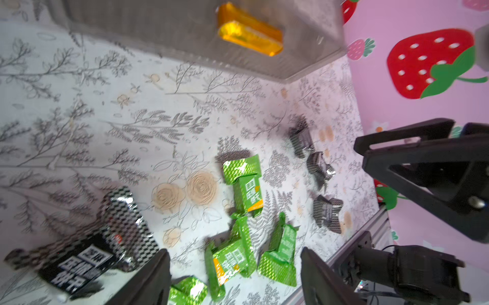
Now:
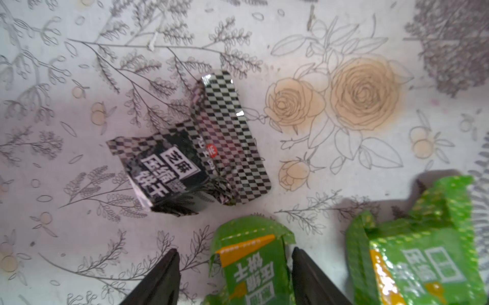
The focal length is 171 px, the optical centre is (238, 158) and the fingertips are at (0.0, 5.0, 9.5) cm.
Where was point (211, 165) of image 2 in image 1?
[120, 249]
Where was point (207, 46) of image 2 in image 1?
[107, 166]
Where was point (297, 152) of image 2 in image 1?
[173, 223]
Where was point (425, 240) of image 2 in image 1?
[232, 247]
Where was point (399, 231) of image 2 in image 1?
[224, 246]
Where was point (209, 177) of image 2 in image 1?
[119, 258]
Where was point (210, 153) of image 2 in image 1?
[117, 241]
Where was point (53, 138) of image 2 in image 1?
out of view
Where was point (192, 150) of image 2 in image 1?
[106, 245]
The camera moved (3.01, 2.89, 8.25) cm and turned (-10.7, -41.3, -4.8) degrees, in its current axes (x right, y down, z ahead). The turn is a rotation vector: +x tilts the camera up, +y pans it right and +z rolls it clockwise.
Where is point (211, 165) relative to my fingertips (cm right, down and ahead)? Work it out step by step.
In image 1: (120, 249)
Lens distortion: small
Without the rotation = (120, 249) rotated by (10.7, 41.3, 4.8) degrees = (257, 196)
Shift in x = 257 - 211 = 46 px
Pixels from centre = 257 - 238 = 19 px
Depth = (focal length · move right - pixels from centre · move ahead) / shift = (171 · 3.01 - 19 · 8.25) / 46 = (514.71 - 156.75) / 46 = 357.96 / 46 = 7.8 cm
Right of the camera = (x - centre x) · depth / focal length = (211 - 238) · 7.8 / 171 = -1.2 cm
Down from the camera = (y - centre y) · depth / focal length = (165 - 158) · 7.8 / 171 = 0.3 cm
Offset = (right, down, depth) - fingertips = (-1.2, 0.3, 7.8) - (0.0, 5.0, 9.5) = (-1.2, -4.7, -1.7) cm
Between the fingers? no
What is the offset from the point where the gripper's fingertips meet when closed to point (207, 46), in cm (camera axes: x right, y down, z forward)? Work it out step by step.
In image 1: (107, 166)
Lens distortion: small, but non-square pixels can throw off triangulation
Depth ≈ 9.5 cm
Right of the camera ≈ -1.7 cm
Down from the camera ≈ -5.8 cm
Offset = (right, down, depth) - fingertips = (-1.7, -5.8, 9.5) - (0.0, 5.0, 9.5) = (-1.7, -10.8, 0.0) cm
Between the fingers? no
